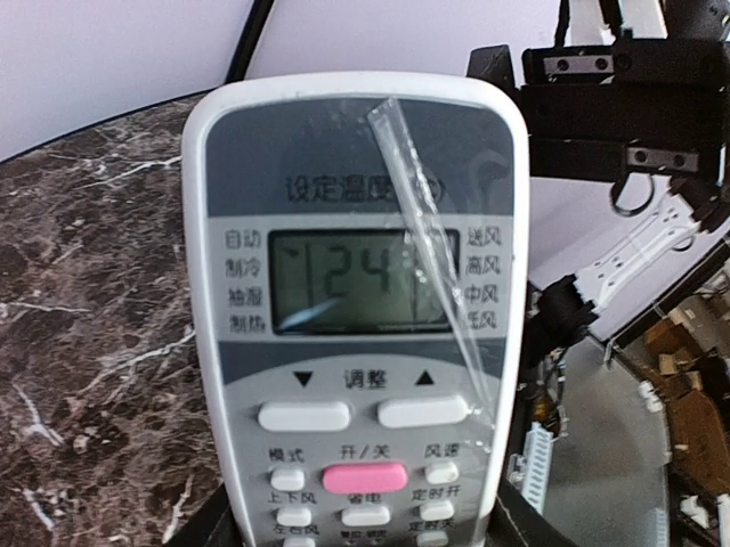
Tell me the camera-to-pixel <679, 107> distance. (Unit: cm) Roughly 12.2 cm.
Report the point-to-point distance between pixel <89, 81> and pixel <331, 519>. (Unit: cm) It comes to 64.6 cm.
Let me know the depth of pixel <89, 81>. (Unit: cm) About 44.6 cm from the camera.
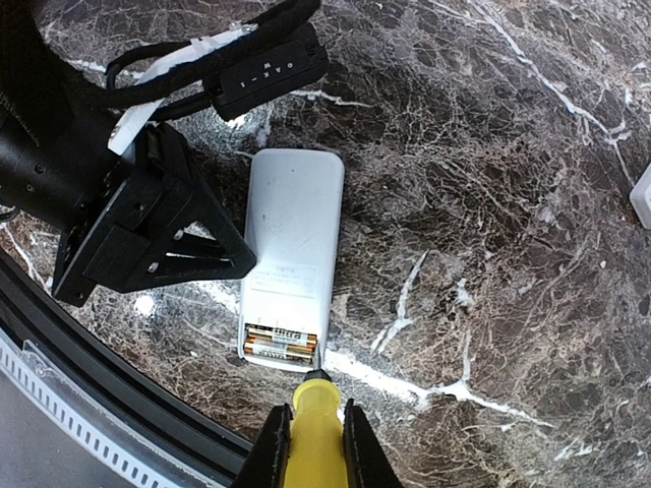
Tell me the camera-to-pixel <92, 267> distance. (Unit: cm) Roughly 10.5 cm.
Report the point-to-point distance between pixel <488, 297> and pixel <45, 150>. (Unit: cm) It comes to 24.4 cm.
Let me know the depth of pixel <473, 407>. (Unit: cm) About 21.1 cm from the camera.
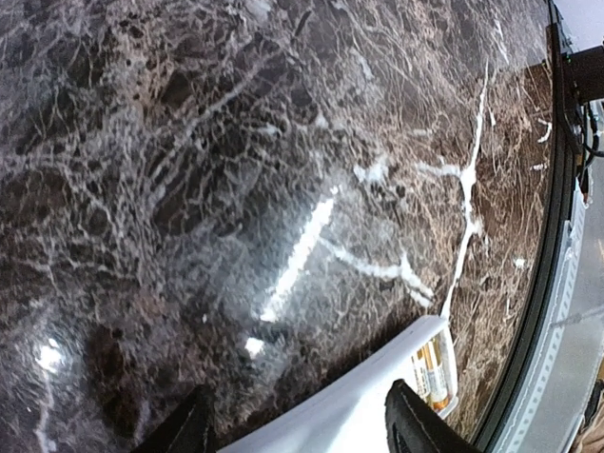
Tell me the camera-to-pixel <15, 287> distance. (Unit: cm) Roughly 6.8 cm.
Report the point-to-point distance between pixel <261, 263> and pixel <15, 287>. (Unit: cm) It comes to 7.9 cm.
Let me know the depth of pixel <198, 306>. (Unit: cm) About 9.5 cm from the camera.
